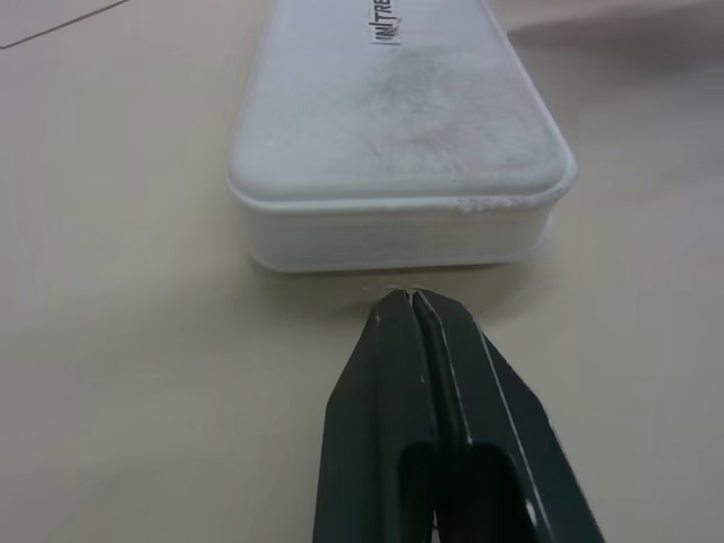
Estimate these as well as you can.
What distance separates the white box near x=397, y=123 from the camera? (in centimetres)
10.1 centimeters
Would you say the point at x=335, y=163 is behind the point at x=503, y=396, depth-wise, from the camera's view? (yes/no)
yes
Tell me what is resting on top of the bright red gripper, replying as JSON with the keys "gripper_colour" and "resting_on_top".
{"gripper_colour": "dark, nearly black, not bright red", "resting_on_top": null}
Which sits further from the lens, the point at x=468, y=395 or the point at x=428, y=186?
the point at x=428, y=186
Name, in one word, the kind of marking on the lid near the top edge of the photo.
Lettering
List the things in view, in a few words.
Lidded case, dark gripper, pale tabletop
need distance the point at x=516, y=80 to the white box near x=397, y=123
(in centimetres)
3.2 centimeters
